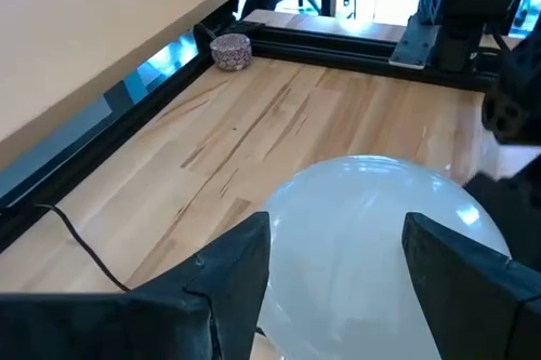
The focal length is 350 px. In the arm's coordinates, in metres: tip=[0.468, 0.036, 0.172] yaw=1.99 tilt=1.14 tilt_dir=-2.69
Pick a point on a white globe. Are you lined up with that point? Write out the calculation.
White globe: at (361, 295)
Where the gripper would land if it went straight down: below the picture
Gap right in the picture ≈ 0.010 m
Gap up in the picture ≈ -0.012 m (as if seen from straight overhead; perspective puts the point's pixel above the landing spot)
Picture right, in the arm's axes = (cos(yaw), sin(yaw)) = (cos(1.99), sin(1.99)) = (-0.407, 0.913)
Picture up, in the arm's axes = (-sin(yaw), cos(yaw)) = (-0.913, -0.407)
Move = gap right * picture right + gap up * picture up = 0.010 * (-0.407, 0.913) + (-0.012) * (-0.913, -0.407) = (0.007, 0.014) m
New position = tip + move = (0.468, 0.036) + (0.007, 0.014) = (0.475, 0.050) m
Distance to move = sqrt(0.007^2 + 0.014^2) = 0.016 m
Lined up (within 0.02 m)? 0.016 < 0.02, so yes
